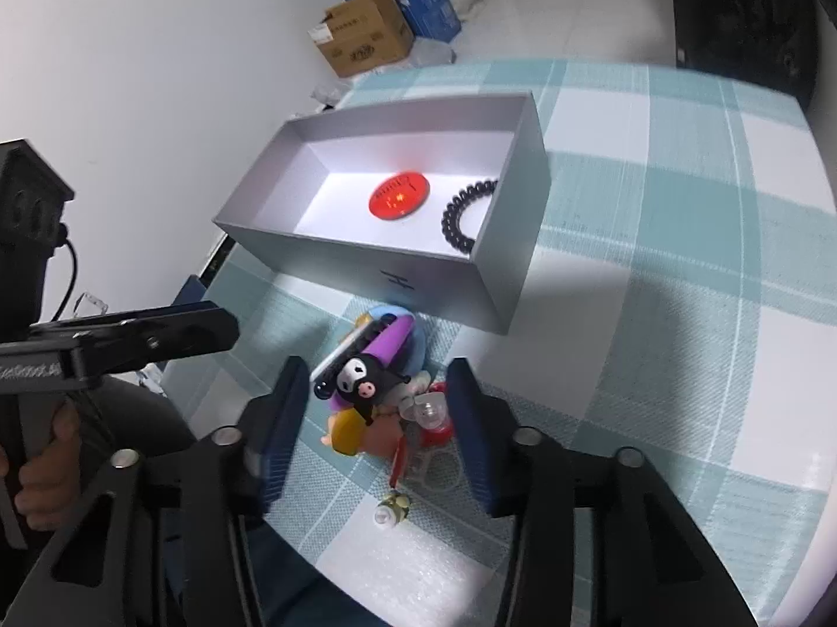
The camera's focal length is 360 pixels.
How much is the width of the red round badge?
4.2 cm
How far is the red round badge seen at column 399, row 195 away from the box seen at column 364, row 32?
97.8 cm
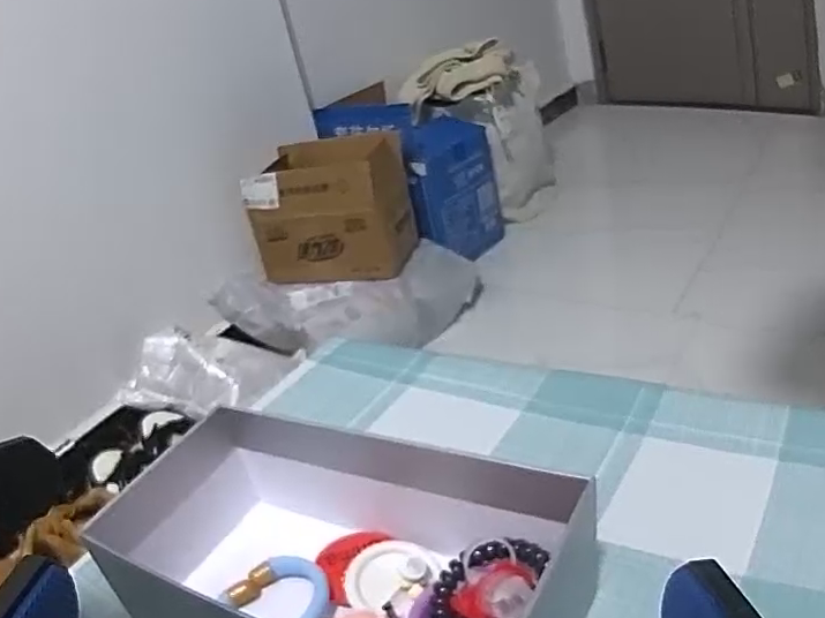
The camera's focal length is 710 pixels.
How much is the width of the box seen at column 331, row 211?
28.9 cm
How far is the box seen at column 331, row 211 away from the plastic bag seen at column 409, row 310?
21.7 cm
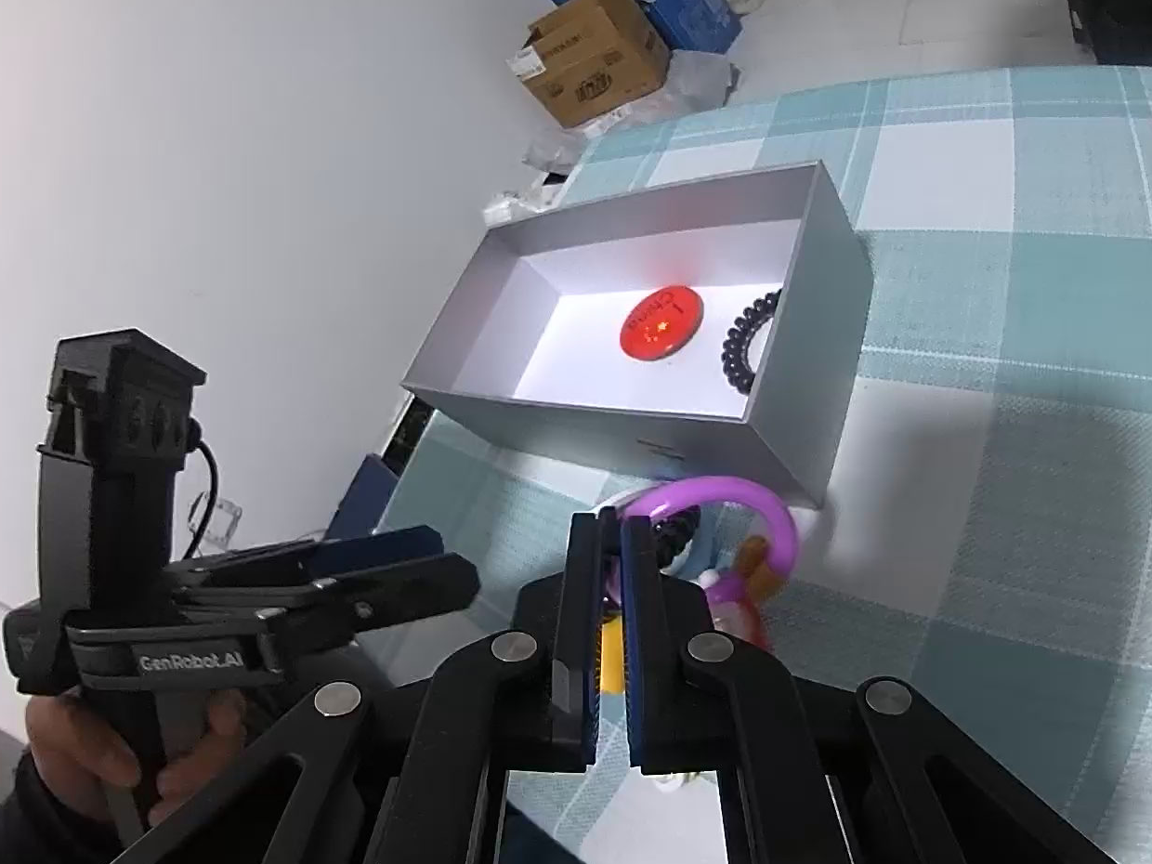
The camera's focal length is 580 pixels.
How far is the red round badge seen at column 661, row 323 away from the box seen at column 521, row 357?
8.9 cm
